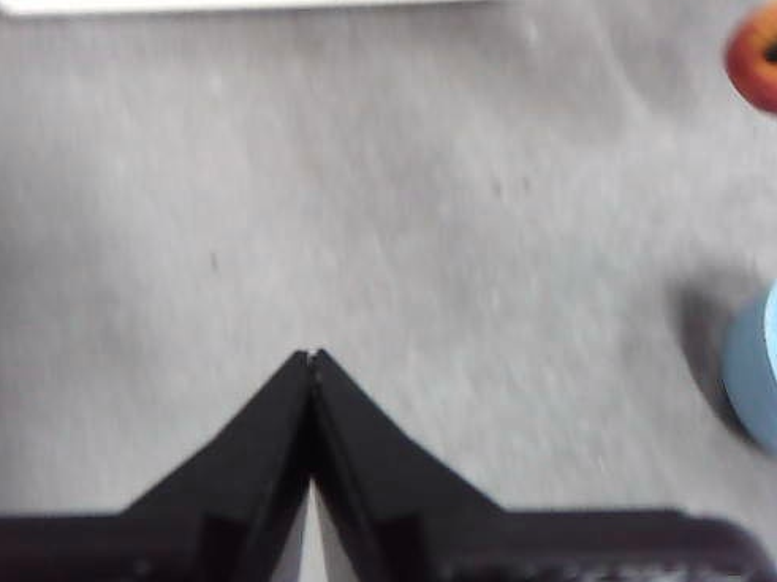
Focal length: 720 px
**Question:** Approach-axis distance from fingertips to the light-blue bowl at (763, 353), please. Round it.
**Answer:** 25 cm

**Question:** how much do we shift the wrist sideways to center the fingers on the light-blue bowl
Round it.
**Answer:** right by 25 cm

